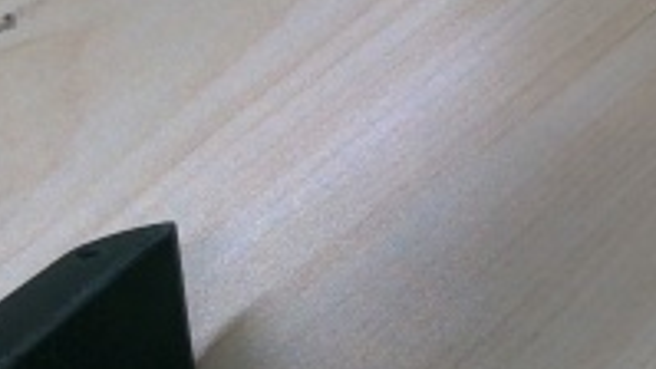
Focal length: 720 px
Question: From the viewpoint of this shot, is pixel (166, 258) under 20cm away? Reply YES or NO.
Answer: YES

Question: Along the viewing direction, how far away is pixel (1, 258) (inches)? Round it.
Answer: 5in, roughly.

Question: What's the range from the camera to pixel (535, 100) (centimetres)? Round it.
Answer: I'd estimate 11cm.

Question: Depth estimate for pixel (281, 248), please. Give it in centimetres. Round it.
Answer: It's roughly 11cm from the lens.

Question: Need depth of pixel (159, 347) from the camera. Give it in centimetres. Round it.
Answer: It's roughly 8cm from the lens.

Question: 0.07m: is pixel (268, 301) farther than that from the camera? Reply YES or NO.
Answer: YES

